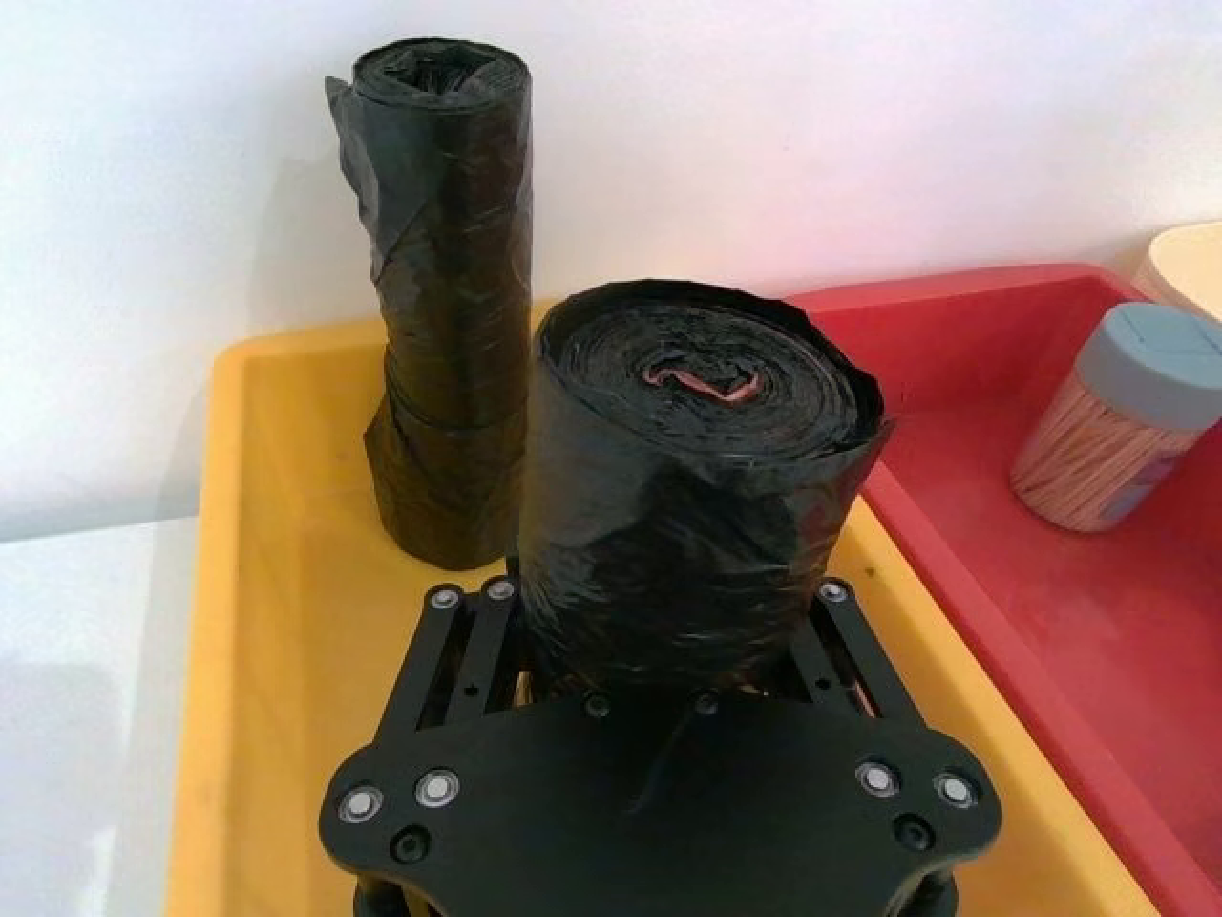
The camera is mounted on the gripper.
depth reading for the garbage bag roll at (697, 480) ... 9.4 cm
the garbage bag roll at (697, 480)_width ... 4.9 cm
